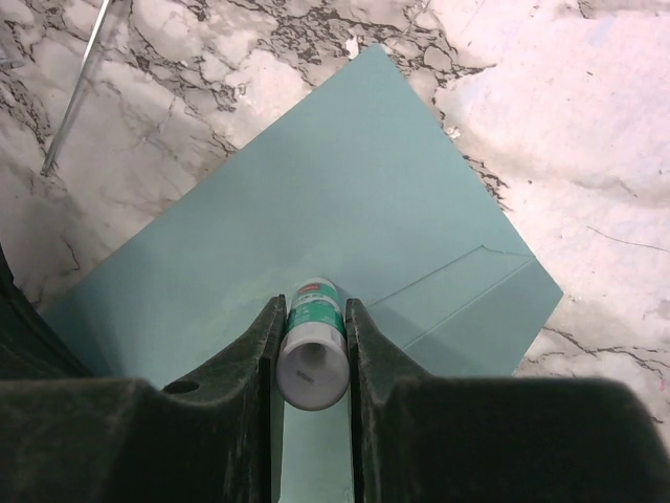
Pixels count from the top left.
Compare the depth of the spot at pixel (229, 465) and the spot at pixel (58, 26); which is closer to the camera? the spot at pixel (229, 465)
Judging from the image, how far is the spot at pixel (419, 18) from the spot at pixel (58, 26) (meters)? 0.163m
What's the distance to the spot at pixel (358, 58) from the camera position (meters)? 0.172m
What's the distance from my viewpoint to the spot at pixel (486, 296) (meters)? 0.171m
Straight-line distance, the spot at pixel (262, 201) to the spot at pixel (358, 58) (meters)? 0.073m
Depth estimate for the spot at pixel (94, 270), please. (Unit: meters) 0.189m
the depth at the spot at pixel (262, 201) (meters)? 0.179m
Please report the distance between the lens and the spot at pixel (419, 18). (Unit: meters) 0.168m
